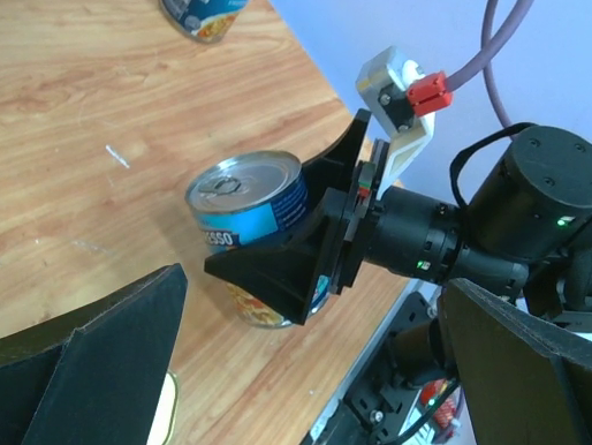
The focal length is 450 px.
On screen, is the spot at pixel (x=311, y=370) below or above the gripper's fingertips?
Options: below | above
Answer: below
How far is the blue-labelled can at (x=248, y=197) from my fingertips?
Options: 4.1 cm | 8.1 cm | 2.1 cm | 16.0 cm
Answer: 16.0 cm
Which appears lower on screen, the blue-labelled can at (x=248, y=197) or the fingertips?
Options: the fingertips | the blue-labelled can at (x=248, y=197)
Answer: the fingertips
